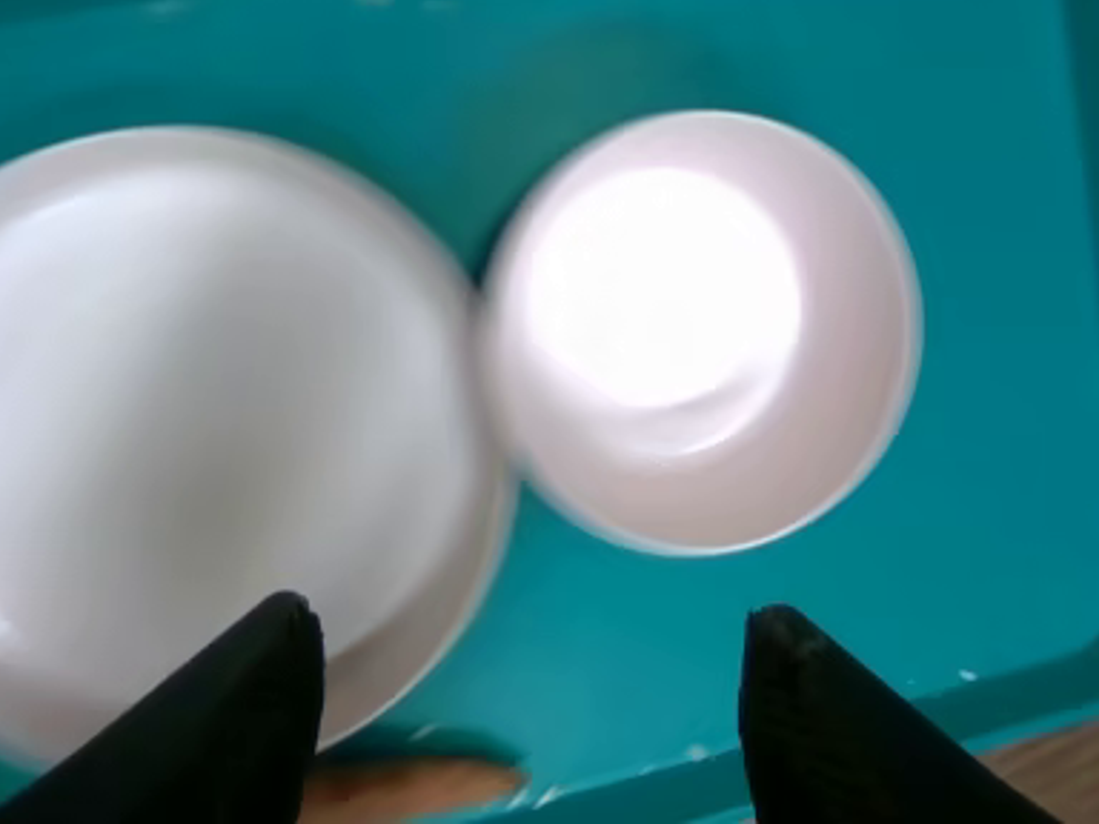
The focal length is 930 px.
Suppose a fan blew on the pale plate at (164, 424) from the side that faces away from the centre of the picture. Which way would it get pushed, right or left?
Right
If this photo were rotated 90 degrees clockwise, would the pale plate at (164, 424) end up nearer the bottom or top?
Top
